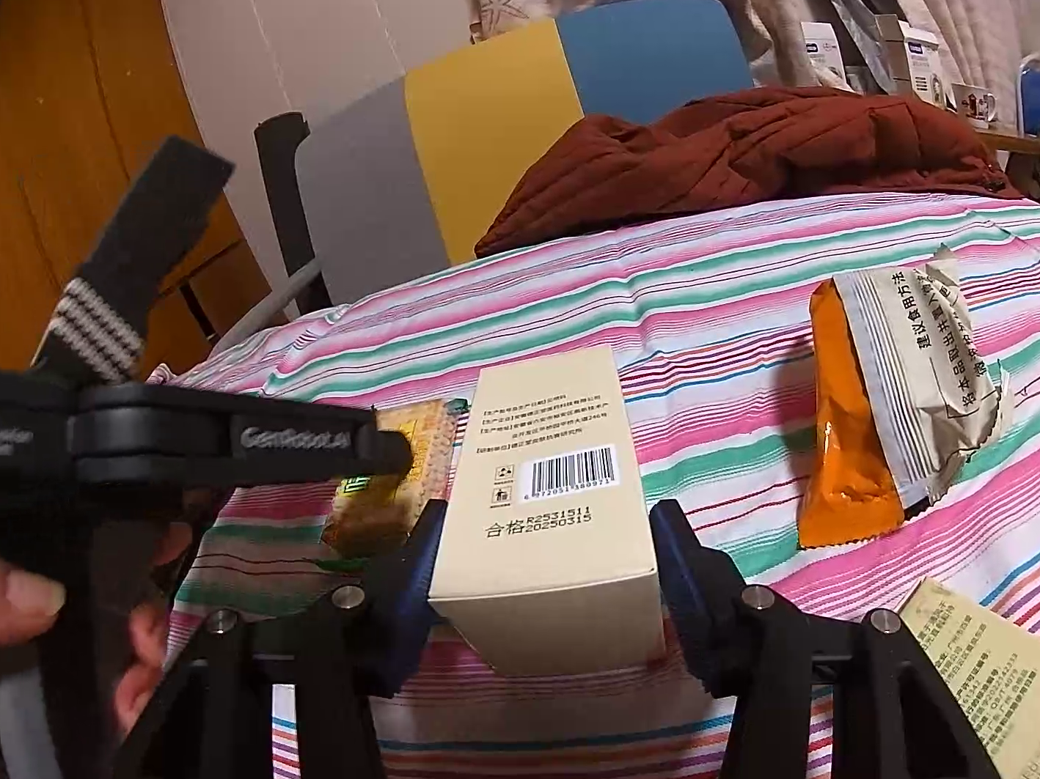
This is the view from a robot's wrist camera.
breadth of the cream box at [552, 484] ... 5 cm
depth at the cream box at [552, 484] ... 11 cm
